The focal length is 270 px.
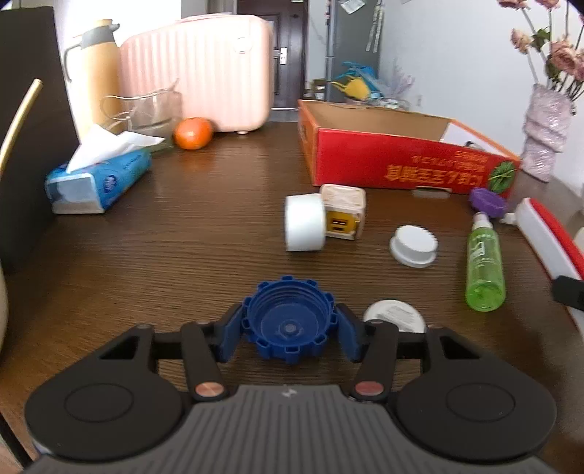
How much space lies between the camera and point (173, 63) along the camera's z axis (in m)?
0.38

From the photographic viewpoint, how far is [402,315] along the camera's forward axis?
6.26 inches

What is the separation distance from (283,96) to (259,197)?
460.4cm

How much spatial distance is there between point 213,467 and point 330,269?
0.18m

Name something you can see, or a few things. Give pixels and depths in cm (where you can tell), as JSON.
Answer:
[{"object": "blue tissue pack", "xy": [99, 182], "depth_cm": 24.6}, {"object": "dark wooden table", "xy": [183, 255], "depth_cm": 21.4}, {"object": "pink suitcase", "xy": [204, 69], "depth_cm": 39.2}, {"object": "beige charger block", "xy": [345, 215], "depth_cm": 22.2}, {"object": "small white round lid", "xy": [394, 315]}, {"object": "white ribbed lid", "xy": [414, 246], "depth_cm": 20.5}]

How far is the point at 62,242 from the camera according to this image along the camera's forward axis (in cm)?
22.2

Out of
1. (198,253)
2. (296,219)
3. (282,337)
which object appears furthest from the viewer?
(198,253)

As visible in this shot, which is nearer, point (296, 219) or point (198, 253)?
point (296, 219)

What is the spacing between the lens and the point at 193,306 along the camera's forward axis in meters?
0.17

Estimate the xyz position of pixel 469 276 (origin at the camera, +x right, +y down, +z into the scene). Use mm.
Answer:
(137, 26, 175)

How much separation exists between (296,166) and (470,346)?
0.33 m

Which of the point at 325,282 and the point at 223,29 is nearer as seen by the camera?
the point at 325,282

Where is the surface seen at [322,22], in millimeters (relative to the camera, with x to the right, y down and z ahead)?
(511, -3546, 3295)

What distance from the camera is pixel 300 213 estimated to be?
0.638 feet

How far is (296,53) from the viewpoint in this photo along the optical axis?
12.112ft

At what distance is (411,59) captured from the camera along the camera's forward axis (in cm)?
160.1

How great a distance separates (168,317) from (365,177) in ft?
0.83

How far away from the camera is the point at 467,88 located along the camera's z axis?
1.00m
